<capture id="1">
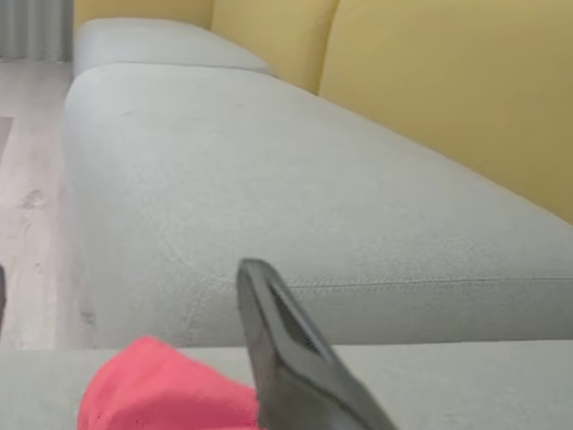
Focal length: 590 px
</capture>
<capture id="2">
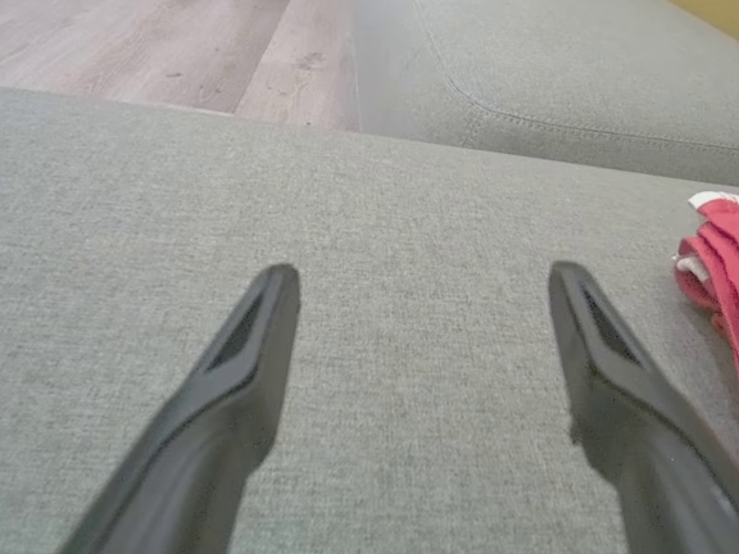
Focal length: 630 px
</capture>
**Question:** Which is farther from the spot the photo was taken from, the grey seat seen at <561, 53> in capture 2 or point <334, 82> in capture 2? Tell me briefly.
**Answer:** Point <334, 82> in capture 2, I'd say.

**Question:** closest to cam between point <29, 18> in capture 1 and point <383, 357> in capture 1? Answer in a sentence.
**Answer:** It looks like point <383, 357> in capture 1 is nearer.

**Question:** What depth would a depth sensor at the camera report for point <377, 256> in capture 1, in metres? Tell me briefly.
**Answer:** 0.63m or so.

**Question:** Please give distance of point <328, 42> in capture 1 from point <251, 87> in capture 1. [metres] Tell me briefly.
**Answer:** Around 0.43m, point to point.

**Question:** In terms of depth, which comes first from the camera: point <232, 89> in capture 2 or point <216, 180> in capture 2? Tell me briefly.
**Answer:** Point <216, 180> in capture 2, it seems.

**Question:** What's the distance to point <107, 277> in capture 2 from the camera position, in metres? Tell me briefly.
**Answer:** 0.22m or so.

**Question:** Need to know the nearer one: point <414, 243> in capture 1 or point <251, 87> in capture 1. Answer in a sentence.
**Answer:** Point <414, 243> in capture 1 is closest.

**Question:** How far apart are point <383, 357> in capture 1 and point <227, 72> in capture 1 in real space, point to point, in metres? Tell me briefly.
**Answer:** roughly 1.11m

